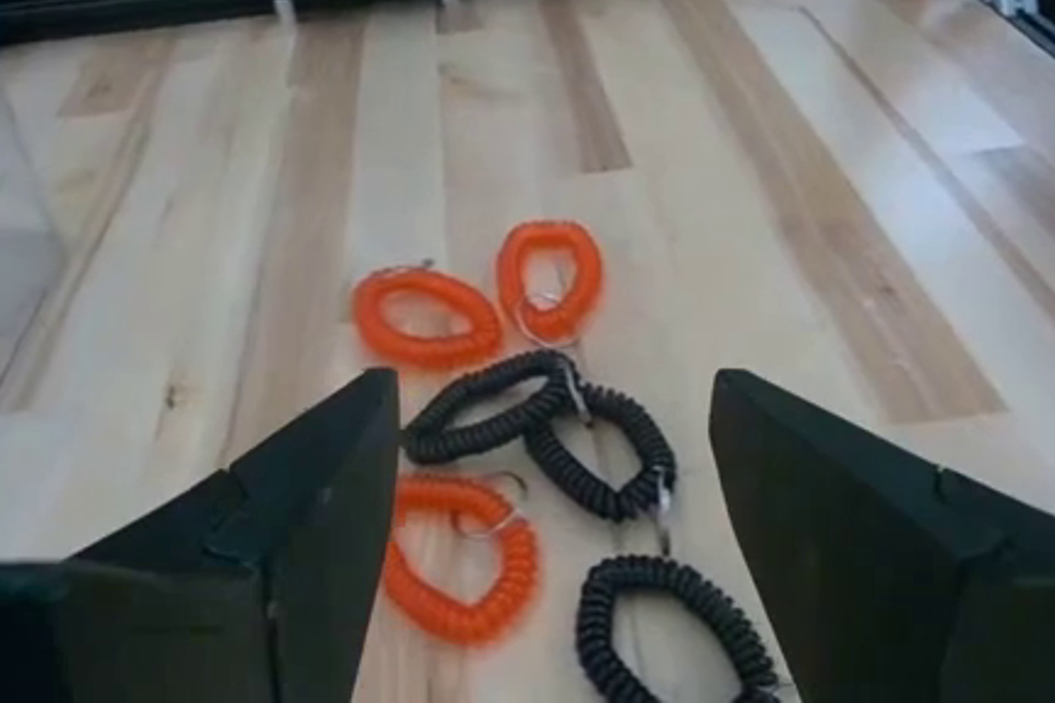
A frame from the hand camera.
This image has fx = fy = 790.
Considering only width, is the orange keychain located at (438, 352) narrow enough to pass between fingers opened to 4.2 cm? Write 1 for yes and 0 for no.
0
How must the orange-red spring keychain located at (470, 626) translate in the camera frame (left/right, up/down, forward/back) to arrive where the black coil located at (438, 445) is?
Left: 1.1 cm, up: 4.1 cm, forward: 4.0 cm.
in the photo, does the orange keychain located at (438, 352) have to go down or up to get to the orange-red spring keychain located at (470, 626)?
Down.
